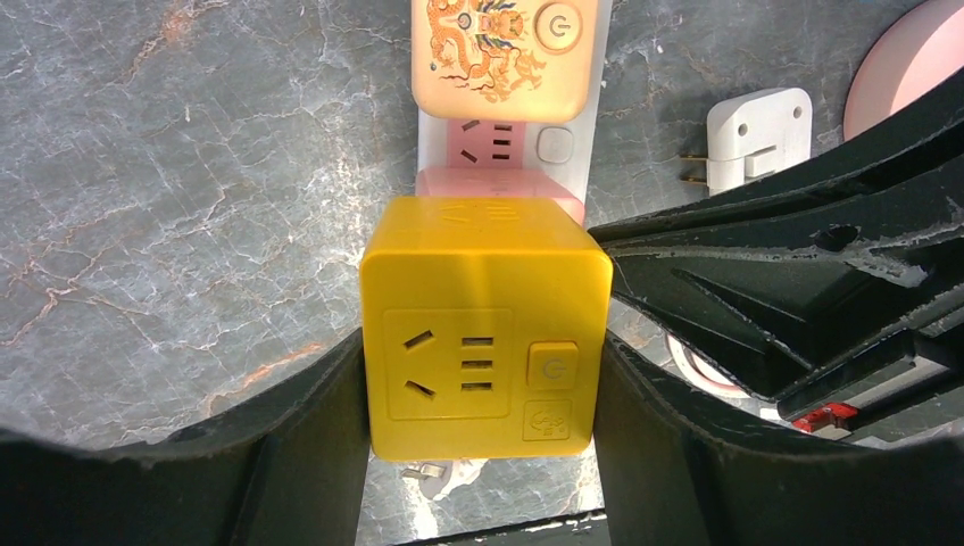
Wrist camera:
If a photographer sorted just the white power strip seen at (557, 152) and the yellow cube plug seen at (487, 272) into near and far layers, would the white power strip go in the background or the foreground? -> the background
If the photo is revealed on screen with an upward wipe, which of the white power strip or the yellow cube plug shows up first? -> the yellow cube plug
